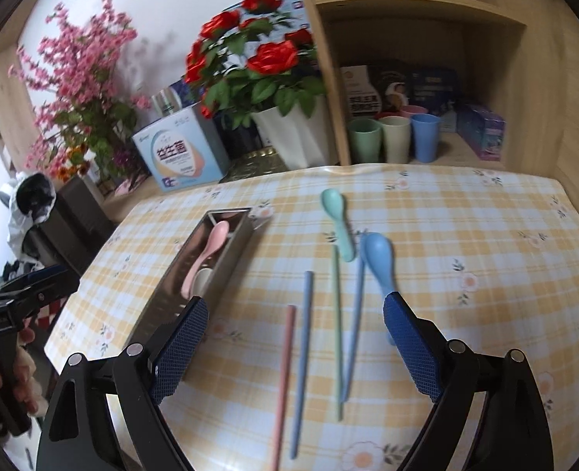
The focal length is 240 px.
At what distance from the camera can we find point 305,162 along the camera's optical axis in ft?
1.635

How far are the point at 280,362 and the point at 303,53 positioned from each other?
501mm

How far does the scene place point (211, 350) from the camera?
26.1cm

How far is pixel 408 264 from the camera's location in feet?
0.915

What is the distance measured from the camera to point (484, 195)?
0.322 m

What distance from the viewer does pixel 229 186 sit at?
0.563 m

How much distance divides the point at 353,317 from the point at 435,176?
32.7 cm

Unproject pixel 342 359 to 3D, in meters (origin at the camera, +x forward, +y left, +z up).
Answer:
(0.218, -0.053, -0.126)

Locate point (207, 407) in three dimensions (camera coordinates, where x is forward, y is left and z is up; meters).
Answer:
(0.205, 0.091, -0.190)

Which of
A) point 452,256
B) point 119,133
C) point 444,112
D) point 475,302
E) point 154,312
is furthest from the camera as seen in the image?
point 119,133

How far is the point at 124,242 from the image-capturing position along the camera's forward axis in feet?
1.727

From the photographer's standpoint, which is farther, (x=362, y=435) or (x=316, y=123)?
(x=316, y=123)

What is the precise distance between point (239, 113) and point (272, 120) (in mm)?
71

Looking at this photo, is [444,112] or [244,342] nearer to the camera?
[244,342]

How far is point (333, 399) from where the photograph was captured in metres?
0.190

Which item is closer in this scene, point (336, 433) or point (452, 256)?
point (336, 433)

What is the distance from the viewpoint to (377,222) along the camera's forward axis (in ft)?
1.143

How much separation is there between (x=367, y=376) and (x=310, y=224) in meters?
0.245

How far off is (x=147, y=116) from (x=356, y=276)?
1.109m

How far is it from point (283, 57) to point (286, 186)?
255 millimetres

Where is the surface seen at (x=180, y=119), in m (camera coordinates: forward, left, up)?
(0.547, 0.294, 0.311)

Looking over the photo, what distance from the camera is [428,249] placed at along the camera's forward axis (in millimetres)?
285

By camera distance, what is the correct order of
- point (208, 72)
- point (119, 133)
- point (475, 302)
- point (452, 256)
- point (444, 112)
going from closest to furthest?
point (475, 302), point (452, 256), point (208, 72), point (444, 112), point (119, 133)
